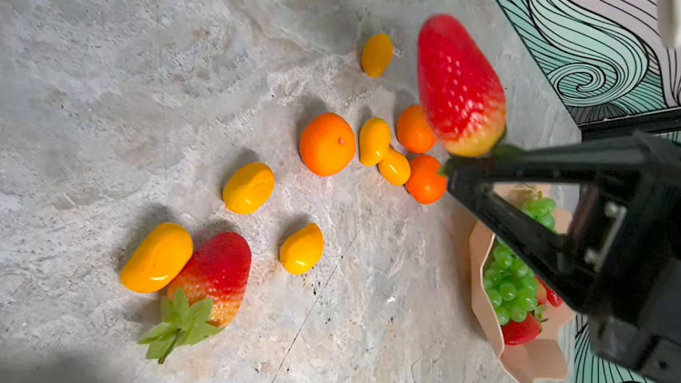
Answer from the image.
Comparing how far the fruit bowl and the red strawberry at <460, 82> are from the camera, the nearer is the red strawberry.
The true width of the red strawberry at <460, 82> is 3 centimetres.
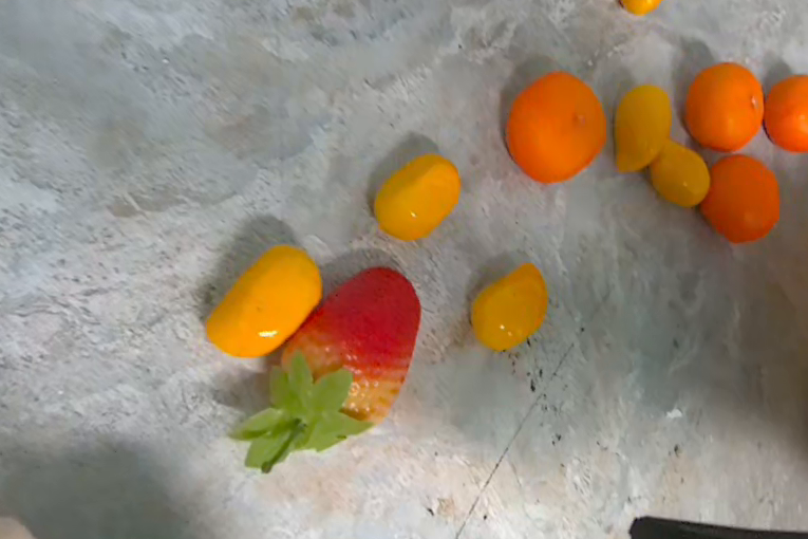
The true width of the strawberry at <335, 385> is 4 centimetres.
